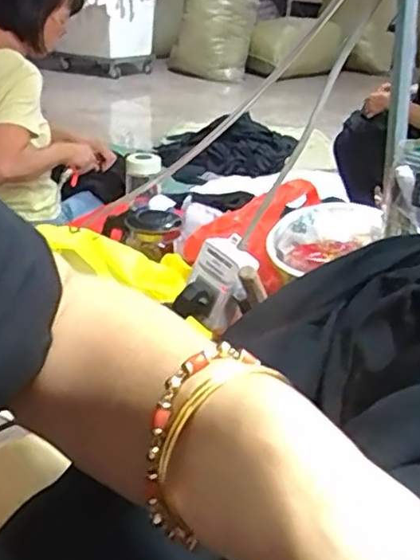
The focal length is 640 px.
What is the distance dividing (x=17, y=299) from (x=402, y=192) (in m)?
0.420

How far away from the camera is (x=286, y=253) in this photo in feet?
2.468

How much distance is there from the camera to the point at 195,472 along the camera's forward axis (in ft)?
0.710

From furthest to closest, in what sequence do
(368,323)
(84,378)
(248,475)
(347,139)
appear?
(347,139) > (368,323) > (84,378) > (248,475)

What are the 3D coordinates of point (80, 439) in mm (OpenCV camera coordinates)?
(-58, 71, 298)

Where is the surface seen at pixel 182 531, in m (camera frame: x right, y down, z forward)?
(-0.010, 0.089, 0.238)

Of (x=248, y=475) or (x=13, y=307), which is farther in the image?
(x=13, y=307)

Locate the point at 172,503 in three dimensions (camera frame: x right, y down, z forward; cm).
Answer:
(-1.3, 7.7, 23.2)

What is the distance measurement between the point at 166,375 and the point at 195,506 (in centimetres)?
4.6

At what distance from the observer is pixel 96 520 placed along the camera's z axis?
0.316m

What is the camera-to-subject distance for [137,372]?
254mm

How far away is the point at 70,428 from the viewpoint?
0.299m

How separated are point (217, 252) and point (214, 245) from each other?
0.040ft

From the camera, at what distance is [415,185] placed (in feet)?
1.862

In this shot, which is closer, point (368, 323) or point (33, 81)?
point (368, 323)

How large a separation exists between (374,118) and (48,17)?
4.151 ft

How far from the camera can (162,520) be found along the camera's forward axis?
0.242m

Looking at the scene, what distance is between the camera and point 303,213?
784 mm

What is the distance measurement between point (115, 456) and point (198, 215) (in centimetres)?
79.4

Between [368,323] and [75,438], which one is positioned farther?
[368,323]

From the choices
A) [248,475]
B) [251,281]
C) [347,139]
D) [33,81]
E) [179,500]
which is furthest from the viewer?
[347,139]

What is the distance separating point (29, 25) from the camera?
4.822 ft

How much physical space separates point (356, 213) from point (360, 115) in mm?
1641
